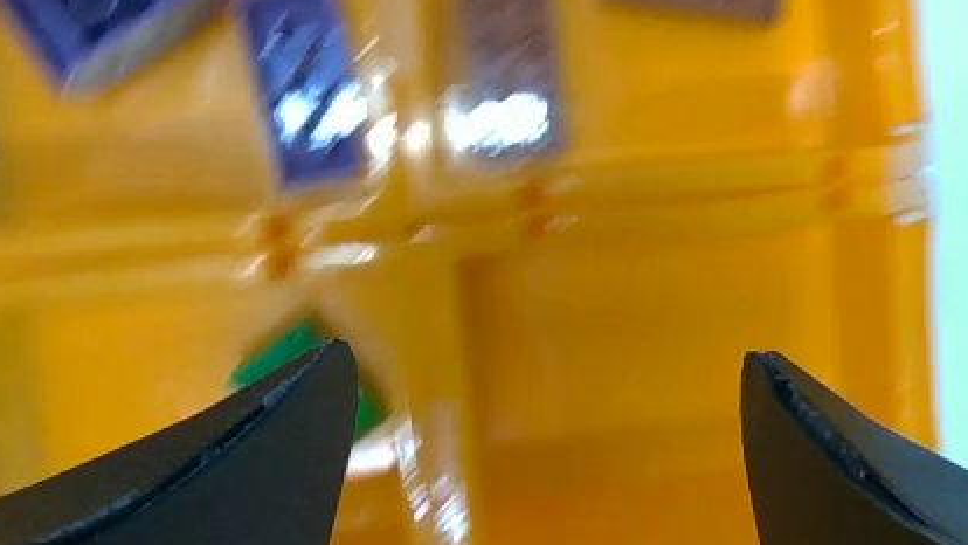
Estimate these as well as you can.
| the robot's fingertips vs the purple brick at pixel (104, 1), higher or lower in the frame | Lower |
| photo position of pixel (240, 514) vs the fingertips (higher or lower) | Lower |
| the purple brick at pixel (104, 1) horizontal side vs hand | Left |
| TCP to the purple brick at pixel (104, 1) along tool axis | 15 centimeters |
